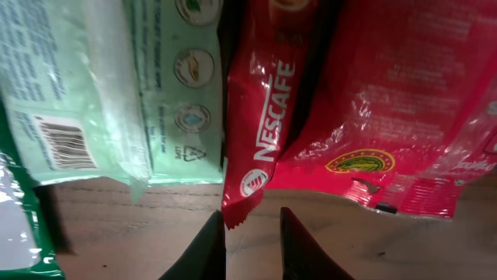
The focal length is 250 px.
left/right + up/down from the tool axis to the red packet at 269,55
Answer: Right by 9 millimetres; up by 61 millimetres
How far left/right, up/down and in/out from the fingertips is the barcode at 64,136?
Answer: Left by 65 millimetres; up by 34 millimetres; forward by 10 millimetres
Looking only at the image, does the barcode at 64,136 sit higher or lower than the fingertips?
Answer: Higher
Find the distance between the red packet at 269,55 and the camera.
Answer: Roughly 91 millimetres
